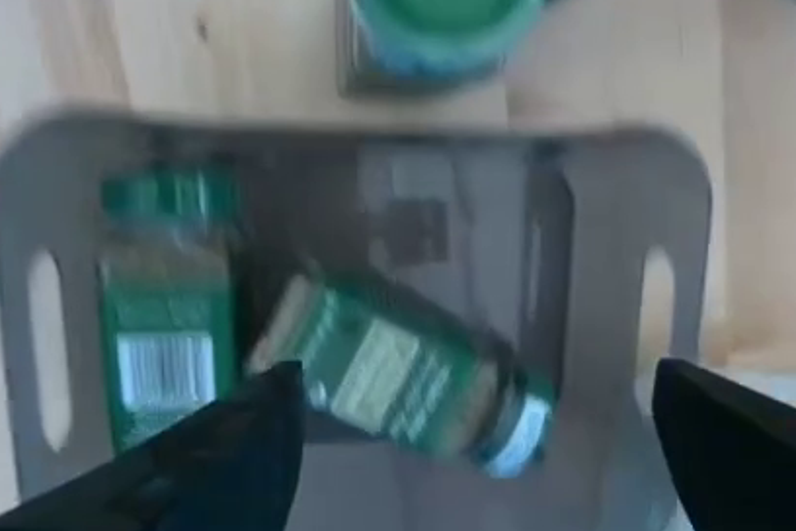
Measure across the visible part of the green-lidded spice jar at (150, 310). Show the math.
Actual size: about 4.0 cm
Edge pixels: (102, 310), (233, 310)
Size in the image = 233 - 102 = 131 px
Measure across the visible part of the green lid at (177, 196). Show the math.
Actual size: about 4.4 cm
Edge pixels: (102, 196), (237, 196)
Size in the image = 237 - 102 = 135 px
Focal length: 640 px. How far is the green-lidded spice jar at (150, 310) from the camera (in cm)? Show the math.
Distance from the camera = focal length * actual size / size in the image = 640 * 4.0 / 131 = 19.5 cm
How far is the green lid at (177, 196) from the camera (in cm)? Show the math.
Distance from the camera = focal length * actual size / size in the image = 640 * 4.4 / 135 = 20.9 cm
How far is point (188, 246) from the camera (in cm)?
21.1
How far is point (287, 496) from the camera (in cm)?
9.3
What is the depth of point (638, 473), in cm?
29.5
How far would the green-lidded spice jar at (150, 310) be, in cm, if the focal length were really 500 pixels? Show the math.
Distance from the camera = focal length * actual size / size in the image = 500 * 4.0 / 131 = 15.3 cm
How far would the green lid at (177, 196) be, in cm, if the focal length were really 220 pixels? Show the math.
Distance from the camera = focal length * actual size / size in the image = 220 * 4.4 / 135 = 7.2 cm
